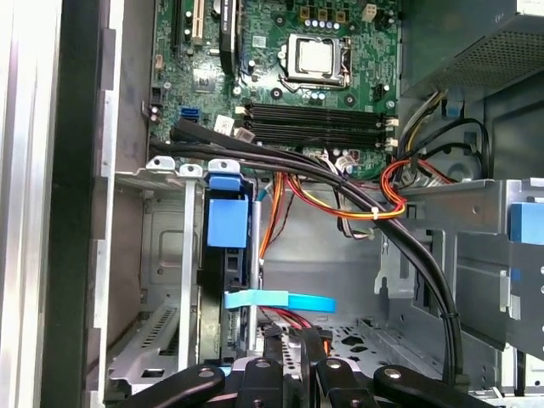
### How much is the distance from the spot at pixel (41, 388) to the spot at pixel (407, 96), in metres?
Around 0.382 metres.

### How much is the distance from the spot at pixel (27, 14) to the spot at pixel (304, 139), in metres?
Around 0.295 metres.

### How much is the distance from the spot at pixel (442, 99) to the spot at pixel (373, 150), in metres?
Around 0.098 metres.

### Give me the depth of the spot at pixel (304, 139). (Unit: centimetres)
Around 32.8 centimetres.

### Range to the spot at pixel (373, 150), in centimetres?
Around 34.3 centimetres.

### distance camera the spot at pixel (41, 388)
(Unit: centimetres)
Around 15.8 centimetres.

